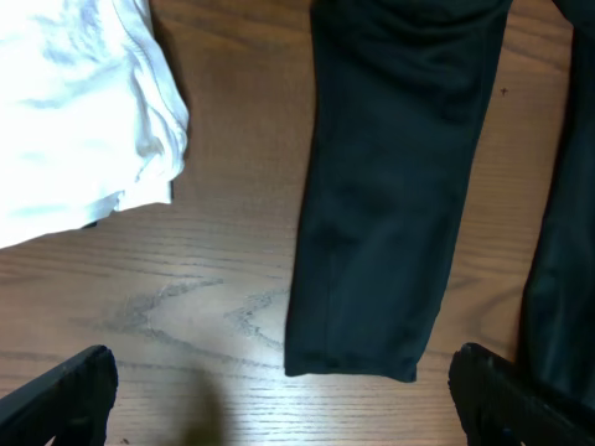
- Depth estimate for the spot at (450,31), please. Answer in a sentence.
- The camera's distance to the spot at (450,31) comes out to 32.0 centimeters.
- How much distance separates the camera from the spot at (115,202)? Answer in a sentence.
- The distance from the camera to the spot at (115,202) is 27.2 centimeters.
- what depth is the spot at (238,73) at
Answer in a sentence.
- The depth of the spot at (238,73) is 30.8 centimeters.
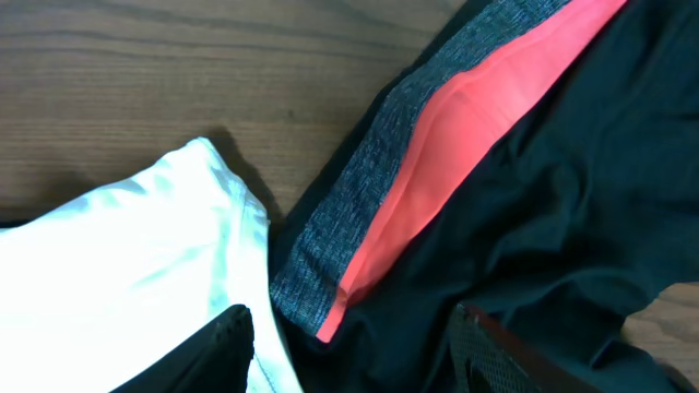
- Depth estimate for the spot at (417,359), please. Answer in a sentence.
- The camera's distance to the spot at (417,359) comes out to 22.1 centimeters.
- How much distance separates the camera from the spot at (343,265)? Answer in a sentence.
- The distance from the camera to the spot at (343,265) is 22.2 centimeters.
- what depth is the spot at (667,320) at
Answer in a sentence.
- The depth of the spot at (667,320) is 22.5 centimeters.
